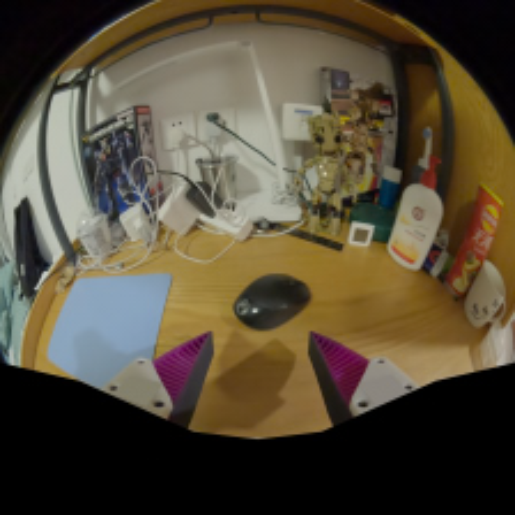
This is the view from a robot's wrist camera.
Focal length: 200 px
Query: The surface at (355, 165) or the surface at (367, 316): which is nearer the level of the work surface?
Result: the surface at (367, 316)
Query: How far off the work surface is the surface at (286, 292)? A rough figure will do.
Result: 3 cm
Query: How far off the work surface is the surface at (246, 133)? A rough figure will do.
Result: 18 cm
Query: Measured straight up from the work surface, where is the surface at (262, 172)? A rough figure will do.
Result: 8 cm
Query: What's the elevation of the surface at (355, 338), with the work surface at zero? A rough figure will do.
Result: 0 cm
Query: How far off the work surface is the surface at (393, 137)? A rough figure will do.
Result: 21 cm
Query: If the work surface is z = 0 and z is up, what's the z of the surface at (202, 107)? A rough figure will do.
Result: 26 cm
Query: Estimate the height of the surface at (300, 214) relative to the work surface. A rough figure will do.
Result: 2 cm
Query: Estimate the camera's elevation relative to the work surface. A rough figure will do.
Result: 21 cm
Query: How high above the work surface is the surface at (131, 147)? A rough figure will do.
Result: 21 cm
